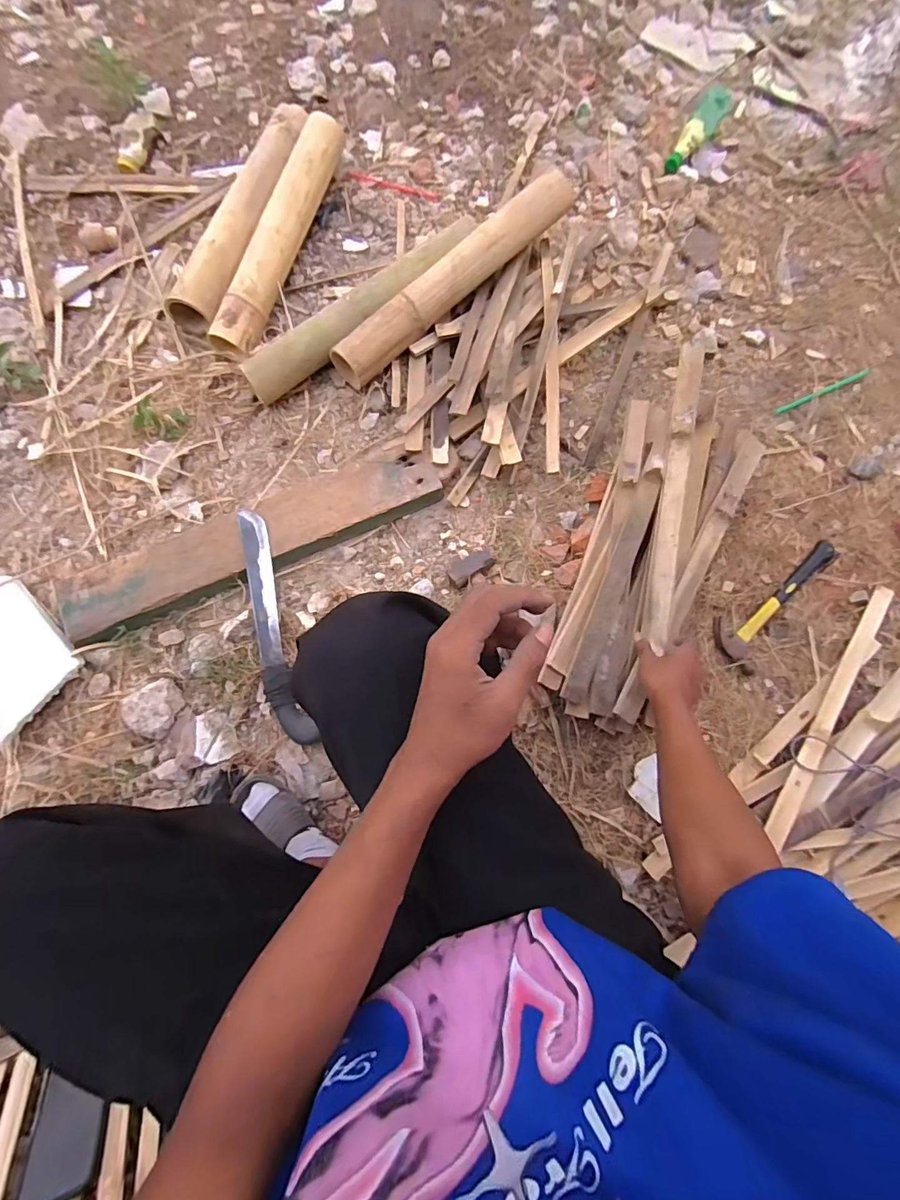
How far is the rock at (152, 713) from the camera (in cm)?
75.5
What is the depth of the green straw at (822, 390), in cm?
90.5
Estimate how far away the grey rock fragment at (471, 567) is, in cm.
80.6
